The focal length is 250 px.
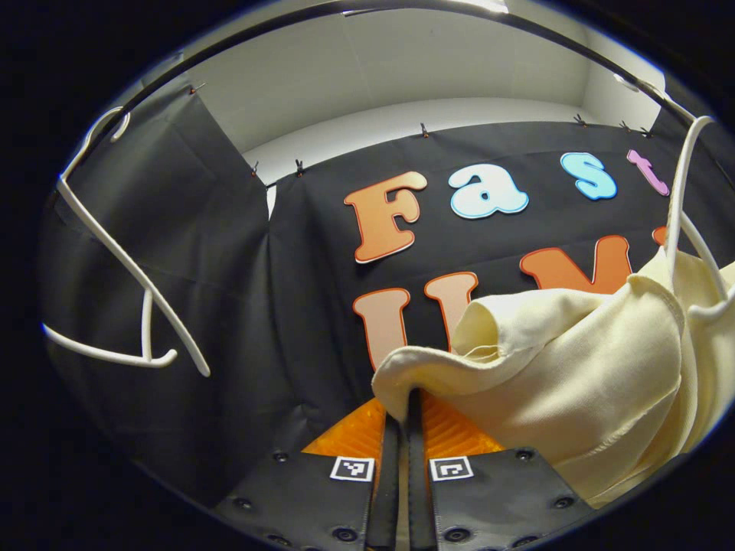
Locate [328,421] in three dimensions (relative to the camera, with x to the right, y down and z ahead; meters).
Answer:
(-0.130, 0.475, 0.589)

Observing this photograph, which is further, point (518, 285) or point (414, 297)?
point (414, 297)

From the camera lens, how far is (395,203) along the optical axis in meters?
0.70

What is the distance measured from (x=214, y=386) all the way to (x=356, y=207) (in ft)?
2.35

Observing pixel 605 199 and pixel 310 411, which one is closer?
pixel 605 199

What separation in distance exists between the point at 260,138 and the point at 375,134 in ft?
4.17

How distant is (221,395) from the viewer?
1.510 feet

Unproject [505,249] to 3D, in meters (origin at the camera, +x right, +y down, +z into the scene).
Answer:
(0.314, -0.069, 0.494)

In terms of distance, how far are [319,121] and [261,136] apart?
57.9cm

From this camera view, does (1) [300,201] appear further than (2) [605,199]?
Yes

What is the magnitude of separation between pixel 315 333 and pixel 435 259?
0.42 m

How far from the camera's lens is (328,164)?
92.4 centimetres

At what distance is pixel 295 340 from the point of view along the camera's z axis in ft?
2.27

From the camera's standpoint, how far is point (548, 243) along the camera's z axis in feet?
1.46

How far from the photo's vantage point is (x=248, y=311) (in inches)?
26.52

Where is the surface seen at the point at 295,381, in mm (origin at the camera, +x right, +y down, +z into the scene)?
(-221, 348, 638)

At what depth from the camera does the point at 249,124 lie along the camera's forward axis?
1.58 metres

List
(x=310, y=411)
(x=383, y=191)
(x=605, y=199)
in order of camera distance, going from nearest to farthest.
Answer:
(x=605, y=199) < (x=310, y=411) < (x=383, y=191)

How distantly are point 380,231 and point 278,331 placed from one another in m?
0.46

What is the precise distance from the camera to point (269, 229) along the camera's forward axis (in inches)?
35.55

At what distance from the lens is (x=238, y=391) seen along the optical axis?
0.51 meters

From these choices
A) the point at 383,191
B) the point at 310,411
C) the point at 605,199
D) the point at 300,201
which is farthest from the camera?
the point at 300,201

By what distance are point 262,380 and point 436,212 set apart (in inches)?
27.96
